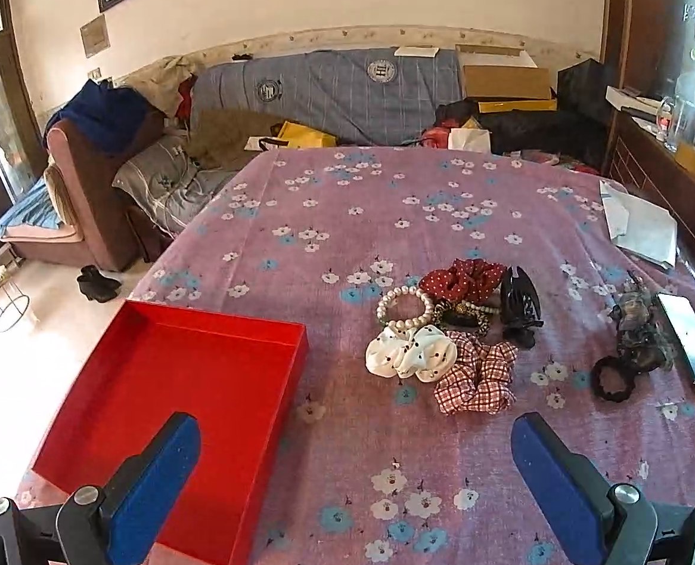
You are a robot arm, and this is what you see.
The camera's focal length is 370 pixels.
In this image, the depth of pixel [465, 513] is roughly 0.233 m.
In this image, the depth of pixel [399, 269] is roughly 0.454 m.
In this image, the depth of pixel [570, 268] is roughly 0.437 m.
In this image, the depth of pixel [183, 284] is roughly 0.463 m.
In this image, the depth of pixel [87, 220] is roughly 1.529 m.
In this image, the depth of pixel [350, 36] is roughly 1.601 m.
